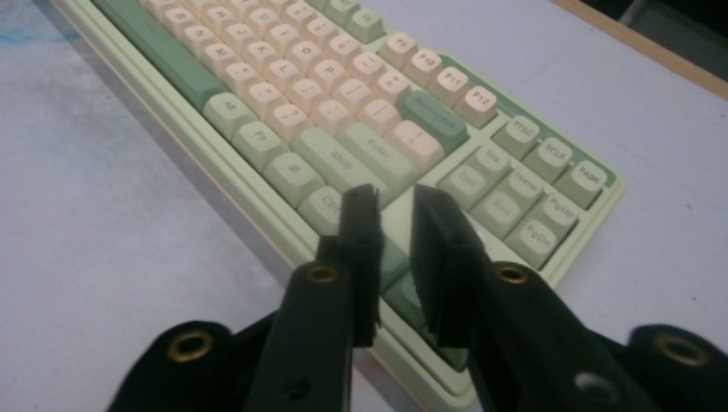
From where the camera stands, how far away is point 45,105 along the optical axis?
0.622 ft

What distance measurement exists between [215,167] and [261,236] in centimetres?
3.7

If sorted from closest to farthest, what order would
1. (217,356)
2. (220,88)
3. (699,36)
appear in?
1. (217,356)
2. (220,88)
3. (699,36)

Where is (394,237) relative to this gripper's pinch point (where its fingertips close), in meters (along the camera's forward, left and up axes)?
(0.039, -0.004, -0.006)

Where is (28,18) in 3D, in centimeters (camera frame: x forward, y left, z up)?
(22.4, 20.1, 11.3)

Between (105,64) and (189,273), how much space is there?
0.15 meters

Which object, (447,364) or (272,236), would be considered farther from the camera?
(272,236)

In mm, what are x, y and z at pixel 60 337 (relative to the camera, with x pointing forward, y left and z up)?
(133, 109, -47)

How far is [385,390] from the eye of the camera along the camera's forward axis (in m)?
0.14

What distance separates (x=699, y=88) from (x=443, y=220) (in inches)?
15.08

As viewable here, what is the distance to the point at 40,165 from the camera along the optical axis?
17.0 centimetres

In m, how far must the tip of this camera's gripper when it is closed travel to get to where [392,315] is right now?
0.04

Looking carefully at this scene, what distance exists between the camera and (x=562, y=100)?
11.01 inches

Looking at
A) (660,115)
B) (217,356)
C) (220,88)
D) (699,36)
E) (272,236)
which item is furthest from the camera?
(699,36)

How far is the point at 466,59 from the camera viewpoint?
28.6 centimetres

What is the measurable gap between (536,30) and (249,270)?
32.8cm

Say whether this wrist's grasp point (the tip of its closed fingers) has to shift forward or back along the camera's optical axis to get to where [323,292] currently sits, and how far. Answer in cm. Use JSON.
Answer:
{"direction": "back", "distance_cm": 4.4}

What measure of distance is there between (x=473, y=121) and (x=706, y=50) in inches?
61.94

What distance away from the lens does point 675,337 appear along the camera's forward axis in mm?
60

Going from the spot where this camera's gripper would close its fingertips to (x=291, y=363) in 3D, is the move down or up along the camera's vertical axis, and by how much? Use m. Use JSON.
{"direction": "down", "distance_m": 0.016}

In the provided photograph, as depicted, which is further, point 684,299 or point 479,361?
point 684,299

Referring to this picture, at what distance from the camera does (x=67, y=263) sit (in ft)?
0.48

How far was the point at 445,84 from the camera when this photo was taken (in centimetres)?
19.8

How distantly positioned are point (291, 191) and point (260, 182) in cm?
1.6

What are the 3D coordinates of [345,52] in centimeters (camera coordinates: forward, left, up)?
(20.3, 0.9, 8.4)

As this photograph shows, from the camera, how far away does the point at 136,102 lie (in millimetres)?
201

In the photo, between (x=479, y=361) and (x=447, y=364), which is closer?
(x=479, y=361)
